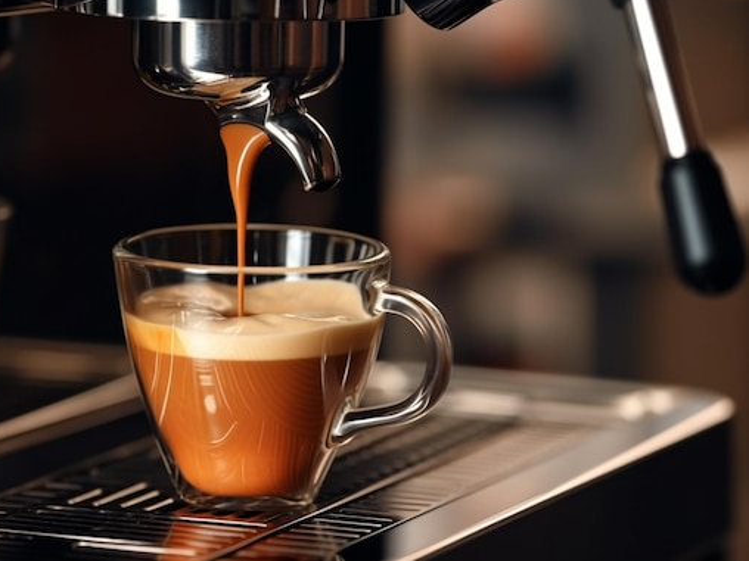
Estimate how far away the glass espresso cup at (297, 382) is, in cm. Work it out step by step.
Opposite edges: (132, 365), (452, 365)
Actual span ≈ 8.6 cm
Span in the image = 452 − 132 = 320 px
Focal length ≈ 2860 px
Distance = focal length × actual span / span in the image = 2860 × 8.6 / 320 = 76.9 cm
